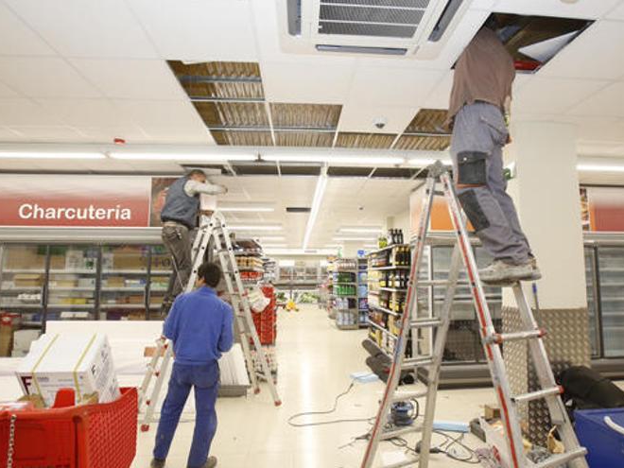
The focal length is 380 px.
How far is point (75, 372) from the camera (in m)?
1.349
